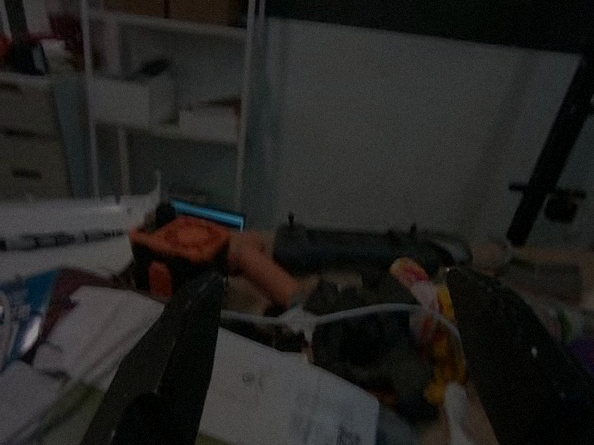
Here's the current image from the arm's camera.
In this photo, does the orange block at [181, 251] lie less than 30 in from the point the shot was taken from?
yes

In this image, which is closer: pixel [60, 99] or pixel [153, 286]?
pixel [153, 286]

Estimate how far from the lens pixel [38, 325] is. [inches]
9.9

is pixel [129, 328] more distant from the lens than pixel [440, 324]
no

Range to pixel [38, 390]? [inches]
7.7

